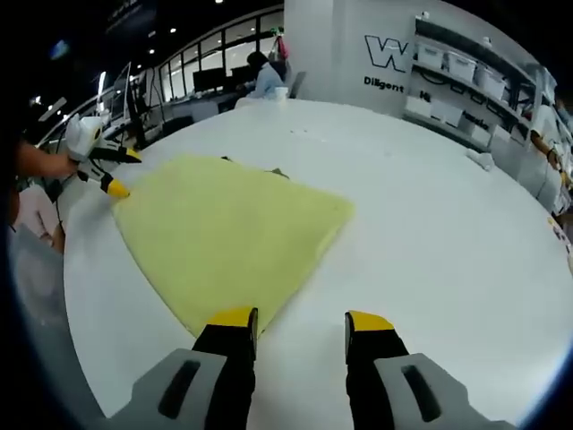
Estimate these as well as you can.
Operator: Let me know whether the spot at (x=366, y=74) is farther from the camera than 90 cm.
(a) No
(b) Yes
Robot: b
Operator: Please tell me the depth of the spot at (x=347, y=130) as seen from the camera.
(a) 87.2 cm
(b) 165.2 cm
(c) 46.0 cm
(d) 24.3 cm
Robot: c
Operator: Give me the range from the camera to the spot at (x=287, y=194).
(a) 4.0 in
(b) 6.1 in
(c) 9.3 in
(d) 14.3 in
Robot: c
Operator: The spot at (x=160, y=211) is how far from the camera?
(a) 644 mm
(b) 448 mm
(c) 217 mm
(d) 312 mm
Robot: c
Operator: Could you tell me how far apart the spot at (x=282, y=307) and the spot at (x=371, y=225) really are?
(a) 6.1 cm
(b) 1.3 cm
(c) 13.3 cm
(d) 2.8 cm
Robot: c
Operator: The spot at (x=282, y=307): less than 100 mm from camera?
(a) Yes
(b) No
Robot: b
